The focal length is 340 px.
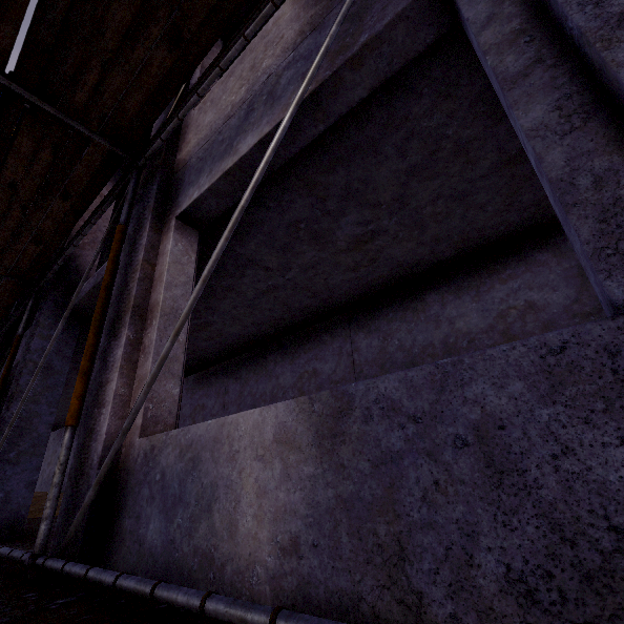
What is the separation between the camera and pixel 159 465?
227cm

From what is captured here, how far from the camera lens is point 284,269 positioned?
17.7 ft

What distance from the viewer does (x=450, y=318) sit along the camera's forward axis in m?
5.39

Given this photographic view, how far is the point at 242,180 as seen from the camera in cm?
318

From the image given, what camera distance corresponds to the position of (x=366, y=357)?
20.4 feet

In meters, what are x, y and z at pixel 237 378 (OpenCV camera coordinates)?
(-1.87, 1.69, 8.57)

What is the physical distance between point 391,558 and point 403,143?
3.53m

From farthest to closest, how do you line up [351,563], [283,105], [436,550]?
[283,105] → [351,563] → [436,550]

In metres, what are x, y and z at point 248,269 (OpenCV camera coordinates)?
(-1.00, -0.68, 5.33)

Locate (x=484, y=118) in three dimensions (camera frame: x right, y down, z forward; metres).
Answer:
(1.68, -1.89, 3.24)

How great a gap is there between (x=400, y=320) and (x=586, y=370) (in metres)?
5.10

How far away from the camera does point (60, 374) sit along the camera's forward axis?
594cm

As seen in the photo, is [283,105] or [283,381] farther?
[283,381]

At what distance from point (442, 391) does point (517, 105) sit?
1187mm

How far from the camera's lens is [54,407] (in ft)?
18.8

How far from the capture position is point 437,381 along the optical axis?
3.99 feet

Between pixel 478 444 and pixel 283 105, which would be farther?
pixel 283 105

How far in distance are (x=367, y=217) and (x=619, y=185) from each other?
11.5ft

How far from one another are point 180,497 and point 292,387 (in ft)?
17.2

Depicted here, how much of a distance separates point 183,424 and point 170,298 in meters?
7.52

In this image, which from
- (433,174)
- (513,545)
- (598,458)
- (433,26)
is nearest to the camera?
(598,458)

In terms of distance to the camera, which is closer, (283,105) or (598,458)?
(598,458)

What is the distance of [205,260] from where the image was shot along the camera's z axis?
16.6 feet
